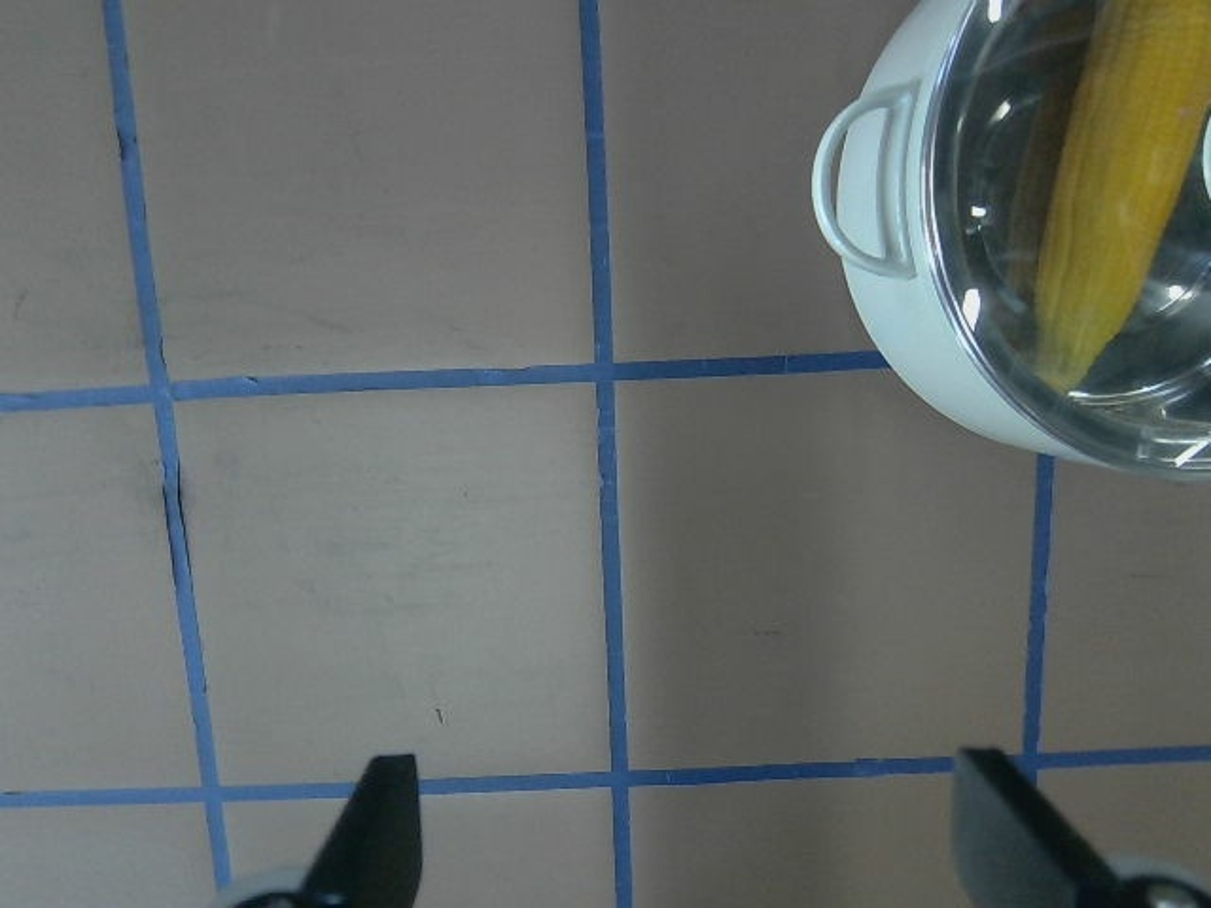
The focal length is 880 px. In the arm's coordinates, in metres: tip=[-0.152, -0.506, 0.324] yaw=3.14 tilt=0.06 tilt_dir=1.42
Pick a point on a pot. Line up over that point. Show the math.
Pot: pixel (948, 142)
Where the gripper would land: (638, 467)
Offset right in the image: about 0.115 m
Offset up in the image: about 0.145 m
Image right, in the arm's axes = (cos(yaw), sin(yaw)) = (cos(3.14), sin(3.14)) = (-1.000, 0.002)
Image up, in the arm's axes = (-sin(yaw), cos(yaw)) = (-0.002, -1.000)
Move = offset right * image right + offset up * image up = 0.115 * (-1.000, 0.002) + 0.145 * (-0.002, -1.000) = (-0.115, -0.145) m
Goal = tip + move = (-0.152, -0.506) + (-0.115, -0.145) = (-0.267, -0.651) m
Length of the move = sqrt((-0.115)^2 + (-0.145)^2) = 0.185 m
Lined up before the move (within 0.02 m)? 0.185 >= 0.02, so no
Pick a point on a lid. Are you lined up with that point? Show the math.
Lid: pixel (1066, 174)
Where the gripper would land: (638, 467)
Offset right in the image: about 0.189 m
Offset up in the image: about 0.142 m
Image right, in the arm's axes = (cos(yaw), sin(yaw)) = (cos(3.14), sin(3.14)) = (-1.000, 0.002)
Image up, in the arm's axes = (-sin(yaw), cos(yaw)) = (-0.002, -1.000)
Move = offset right * image right + offset up * image up = 0.189 * (-1.000, 0.002) + 0.142 * (-0.002, -1.000) = (-0.189, -0.142) m
Goal = tip + move = (-0.152, -0.506) + (-0.189, -0.142) = (-0.341, -0.648) m
Length of the move = sqrt((-0.189)^2 + (-0.142)^2) = 0.236 m
Lined up (within 0.02 m)? 0.236 >= 0.02, so no
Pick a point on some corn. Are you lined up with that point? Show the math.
Corn: pixel (1141, 103)
Where the gripper would land: (638, 467)
Offset right in the image: about 0.209 m
Offset up in the image: about 0.168 m
Image right, in the arm's axes = (cos(yaw), sin(yaw)) = (cos(3.14), sin(3.14)) = (-1.000, 0.002)
Image up, in the arm's axes = (-sin(yaw), cos(yaw)) = (-0.002, -1.000)
Move = offset right * image right + offset up * image up = 0.209 * (-1.000, 0.002) + 0.168 * (-0.002, -1.000) = (-0.209, -0.168) m
Goal = tip + move = (-0.152, -0.506) + (-0.209, -0.168) = (-0.361, -0.674) m
Length of the move = sqrt((-0.209)^2 + (-0.168)^2) = 0.268 m
Lined up (within 0.02 m)? 0.268 >= 0.02, so no
